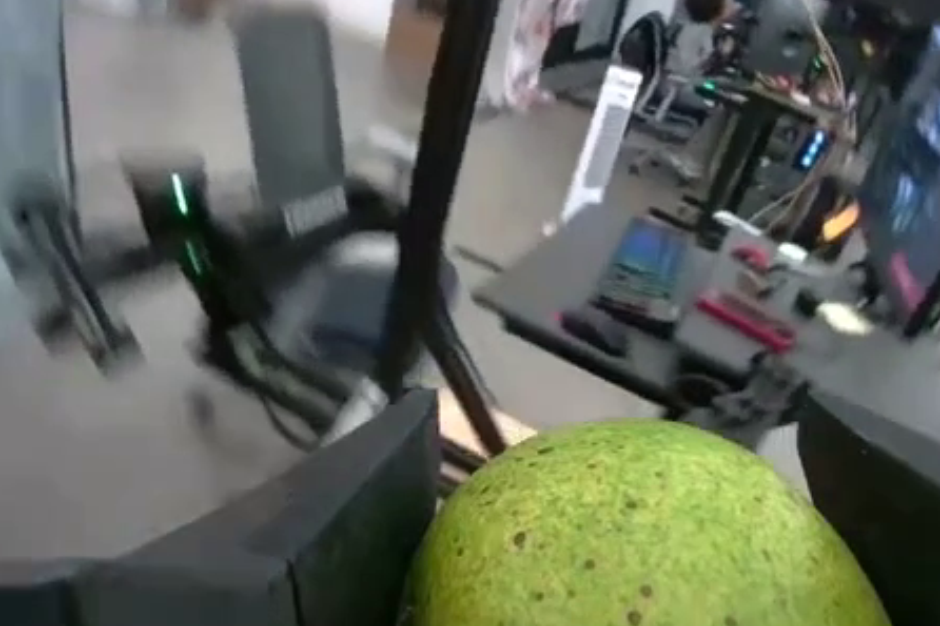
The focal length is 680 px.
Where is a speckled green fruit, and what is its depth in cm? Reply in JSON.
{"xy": [629, 555], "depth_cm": 7.0}
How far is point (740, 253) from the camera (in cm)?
131.5
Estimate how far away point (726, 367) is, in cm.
96.3
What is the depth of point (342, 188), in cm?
90.4
